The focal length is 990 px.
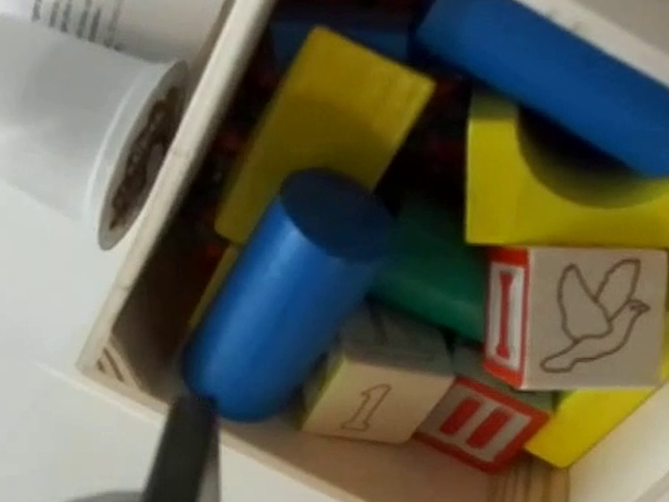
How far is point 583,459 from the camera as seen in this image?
260mm

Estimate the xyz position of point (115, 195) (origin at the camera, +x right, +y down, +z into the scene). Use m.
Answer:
(-0.051, -0.013, 0.227)

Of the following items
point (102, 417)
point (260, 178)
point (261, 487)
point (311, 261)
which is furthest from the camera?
point (261, 487)

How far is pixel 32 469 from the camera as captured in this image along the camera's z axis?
235 mm

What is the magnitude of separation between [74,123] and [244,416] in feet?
0.265

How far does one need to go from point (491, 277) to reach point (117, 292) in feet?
0.282

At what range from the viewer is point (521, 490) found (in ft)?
0.865

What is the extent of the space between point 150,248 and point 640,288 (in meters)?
0.104

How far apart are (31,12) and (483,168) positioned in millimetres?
122

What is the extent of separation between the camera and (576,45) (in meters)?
0.200

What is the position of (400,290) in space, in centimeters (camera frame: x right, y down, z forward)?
(1.6, 1.0, 24.1)

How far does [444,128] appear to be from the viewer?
0.794 ft

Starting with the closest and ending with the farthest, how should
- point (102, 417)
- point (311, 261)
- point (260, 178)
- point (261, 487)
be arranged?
point (311, 261)
point (260, 178)
point (102, 417)
point (261, 487)

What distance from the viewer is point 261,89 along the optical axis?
9.61 inches

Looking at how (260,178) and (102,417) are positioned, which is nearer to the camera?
(260,178)

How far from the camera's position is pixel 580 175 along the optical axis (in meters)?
0.222

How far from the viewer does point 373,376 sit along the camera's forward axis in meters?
0.238

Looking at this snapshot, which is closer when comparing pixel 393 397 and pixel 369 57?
pixel 369 57

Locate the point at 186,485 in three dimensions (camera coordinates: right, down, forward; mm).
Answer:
(-19, 31, 126)

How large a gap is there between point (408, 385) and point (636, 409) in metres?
0.057

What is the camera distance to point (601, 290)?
8.27 inches

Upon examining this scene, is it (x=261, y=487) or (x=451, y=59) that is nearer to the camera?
(x=451, y=59)

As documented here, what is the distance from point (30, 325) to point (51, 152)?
0.069 meters
